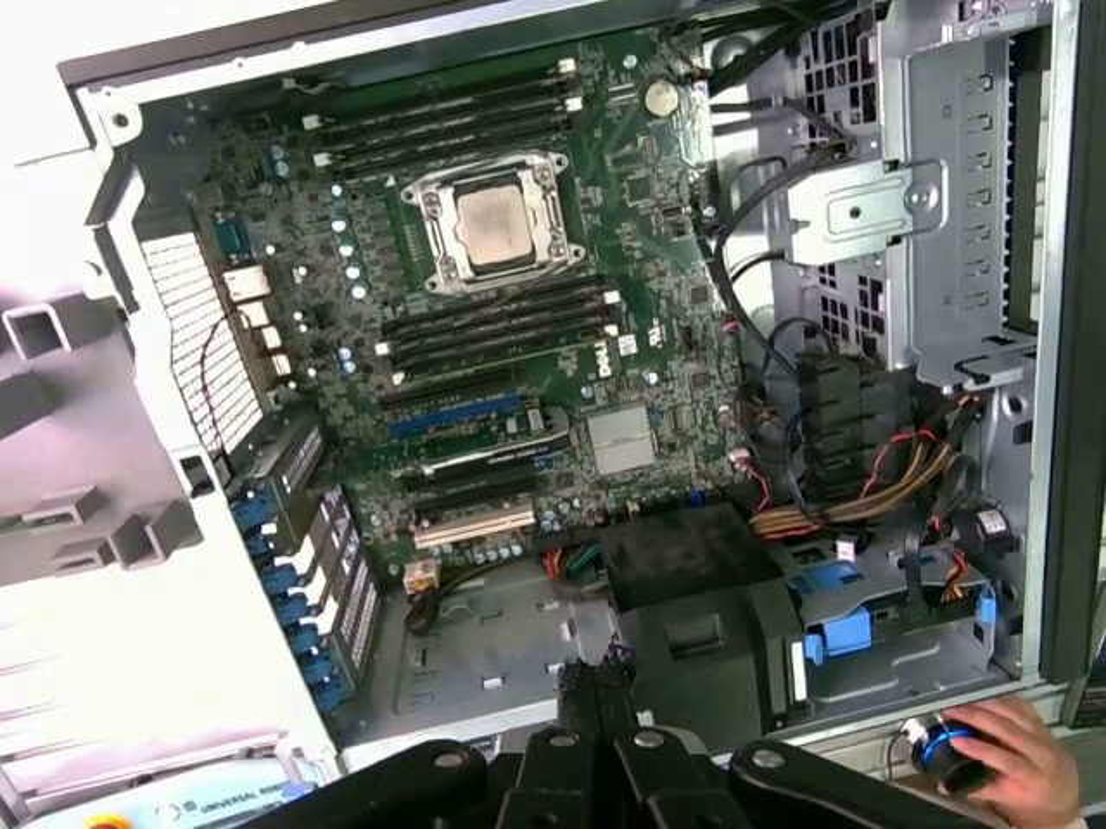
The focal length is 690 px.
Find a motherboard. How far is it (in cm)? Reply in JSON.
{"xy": [486, 297], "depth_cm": 43.9}
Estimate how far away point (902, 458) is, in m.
0.411
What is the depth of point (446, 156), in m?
0.409
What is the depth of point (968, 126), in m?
0.353
